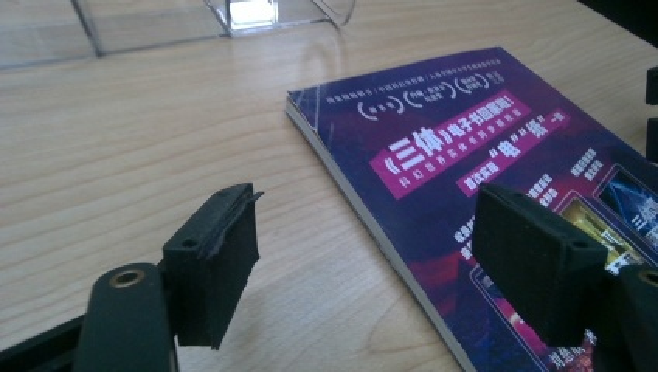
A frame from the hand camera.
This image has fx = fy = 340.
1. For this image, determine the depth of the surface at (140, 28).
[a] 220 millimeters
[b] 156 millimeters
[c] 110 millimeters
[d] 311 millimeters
a
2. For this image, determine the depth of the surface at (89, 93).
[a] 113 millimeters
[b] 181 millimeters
b
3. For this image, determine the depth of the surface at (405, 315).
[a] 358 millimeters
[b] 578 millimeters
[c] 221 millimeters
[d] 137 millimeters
d
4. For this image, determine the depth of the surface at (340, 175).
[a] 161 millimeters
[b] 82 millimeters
a
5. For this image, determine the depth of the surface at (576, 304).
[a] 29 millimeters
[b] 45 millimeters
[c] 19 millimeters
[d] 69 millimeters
d
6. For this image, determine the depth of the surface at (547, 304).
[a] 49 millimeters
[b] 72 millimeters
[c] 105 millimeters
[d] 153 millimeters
b
